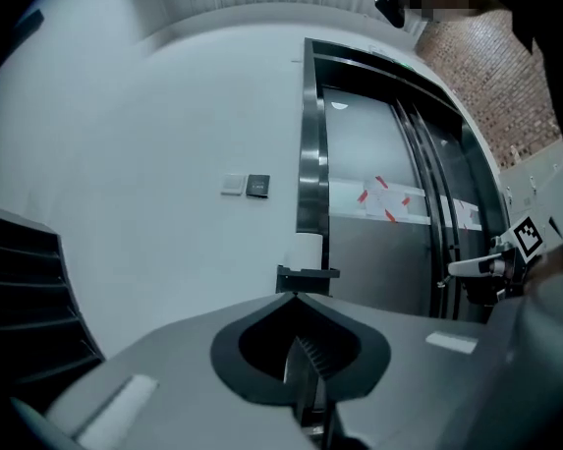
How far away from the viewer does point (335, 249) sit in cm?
69.2

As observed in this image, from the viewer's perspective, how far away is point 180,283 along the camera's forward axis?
50.2cm

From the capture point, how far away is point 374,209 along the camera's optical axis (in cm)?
72.4

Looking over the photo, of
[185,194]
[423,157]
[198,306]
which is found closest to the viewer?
[198,306]

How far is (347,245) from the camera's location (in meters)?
0.694

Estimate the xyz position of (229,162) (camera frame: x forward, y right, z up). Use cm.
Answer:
(59.6, -22.8, 26.7)

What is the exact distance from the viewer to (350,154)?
79.8cm

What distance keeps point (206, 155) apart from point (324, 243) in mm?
688

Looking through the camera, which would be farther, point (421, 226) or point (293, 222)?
point (421, 226)

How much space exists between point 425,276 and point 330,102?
138.7 cm

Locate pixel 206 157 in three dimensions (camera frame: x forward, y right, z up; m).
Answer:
(0.606, -0.344, 0.303)

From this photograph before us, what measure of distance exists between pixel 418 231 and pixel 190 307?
121.6 cm

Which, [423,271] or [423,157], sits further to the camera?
[423,157]

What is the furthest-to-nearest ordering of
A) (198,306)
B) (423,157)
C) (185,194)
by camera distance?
1. (423,157)
2. (185,194)
3. (198,306)

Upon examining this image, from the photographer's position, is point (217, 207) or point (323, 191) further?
point (323, 191)

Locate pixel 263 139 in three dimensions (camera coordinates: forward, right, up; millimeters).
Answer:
(619, -86, 394)

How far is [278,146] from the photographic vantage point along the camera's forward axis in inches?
23.97

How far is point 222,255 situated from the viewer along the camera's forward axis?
20.50 inches

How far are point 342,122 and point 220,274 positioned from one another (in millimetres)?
1161

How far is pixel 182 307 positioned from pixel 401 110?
1959 millimetres

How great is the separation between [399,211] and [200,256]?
3.377ft

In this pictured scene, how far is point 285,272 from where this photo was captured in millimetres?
370

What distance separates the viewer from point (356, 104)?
902mm
